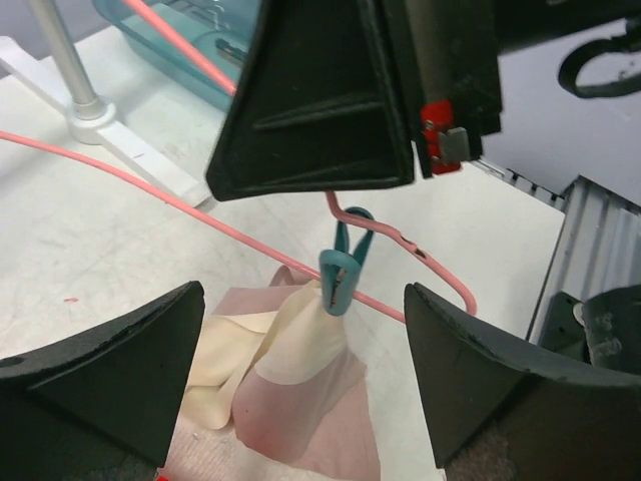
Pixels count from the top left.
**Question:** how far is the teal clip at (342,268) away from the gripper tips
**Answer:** Approximately 2.5 centimeters.

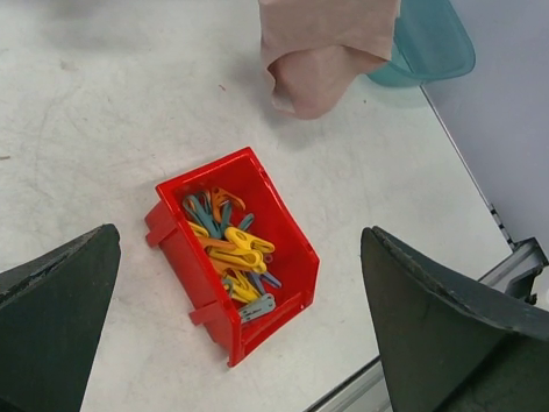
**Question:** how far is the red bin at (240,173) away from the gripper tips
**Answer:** Approximately 33.9 centimeters.

